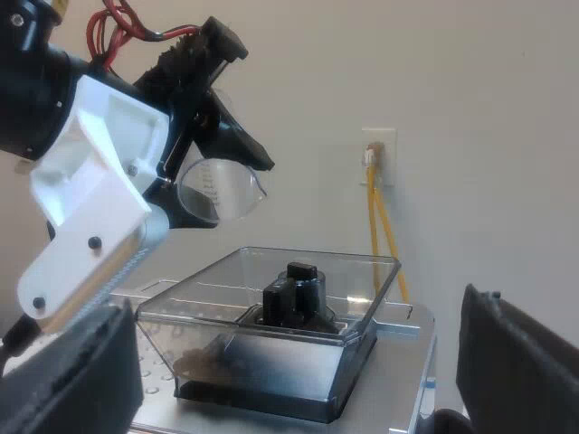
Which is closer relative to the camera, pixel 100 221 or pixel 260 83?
pixel 100 221

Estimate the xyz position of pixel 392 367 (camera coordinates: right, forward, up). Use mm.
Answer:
(62, 364, -92)

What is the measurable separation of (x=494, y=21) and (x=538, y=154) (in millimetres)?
247

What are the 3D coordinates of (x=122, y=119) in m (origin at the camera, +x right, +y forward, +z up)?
(-0.084, 0.269, 0.052)

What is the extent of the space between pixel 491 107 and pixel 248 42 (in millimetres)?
496

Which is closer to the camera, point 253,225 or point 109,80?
point 109,80

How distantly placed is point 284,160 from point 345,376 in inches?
34.63

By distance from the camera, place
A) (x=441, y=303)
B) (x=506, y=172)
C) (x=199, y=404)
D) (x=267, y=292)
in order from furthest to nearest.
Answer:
1. (x=441, y=303)
2. (x=506, y=172)
3. (x=267, y=292)
4. (x=199, y=404)

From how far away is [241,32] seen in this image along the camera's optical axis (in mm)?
1135

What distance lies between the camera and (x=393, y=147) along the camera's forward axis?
1079mm

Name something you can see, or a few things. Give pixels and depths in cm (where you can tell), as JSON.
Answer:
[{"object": "bean hopper", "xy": [271, 334], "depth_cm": 29.3}, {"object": "outlet", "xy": [378, 149], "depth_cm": 108.7}, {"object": "measuring glass", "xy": [222, 190]}]

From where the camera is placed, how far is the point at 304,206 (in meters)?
1.169

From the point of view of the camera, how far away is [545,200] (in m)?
1.008

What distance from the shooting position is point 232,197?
35.2cm

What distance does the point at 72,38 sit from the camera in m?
1.228

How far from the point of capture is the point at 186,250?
51.10 inches

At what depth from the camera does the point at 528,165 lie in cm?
100.7

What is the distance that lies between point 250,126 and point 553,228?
0.626m
